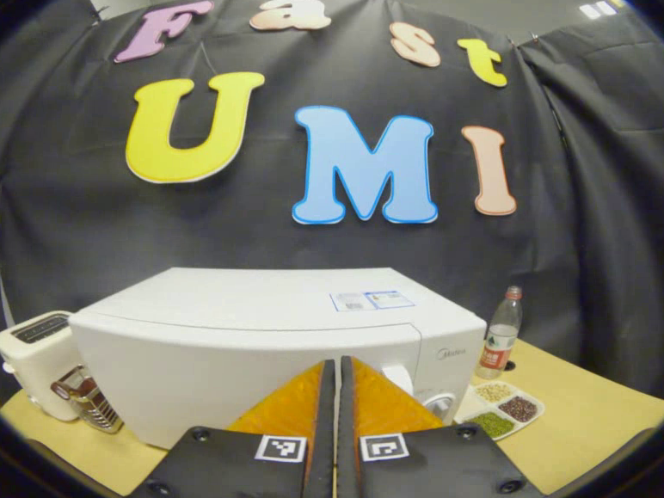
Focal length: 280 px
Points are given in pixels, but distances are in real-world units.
Measured point to point, point column 403, row 237 and point column 393, row 334 are 46.8 cm apart.
Measured point to point, point column 206, row 272 and point column 268, row 410 are 39.7 cm apart.
Measured point to point, point column 426, row 421 and point column 339, row 218 are 56.4 cm apart.
Depth-wise, of point column 426, row 421 and point column 206, row 272, the nearer is point column 426, row 421.
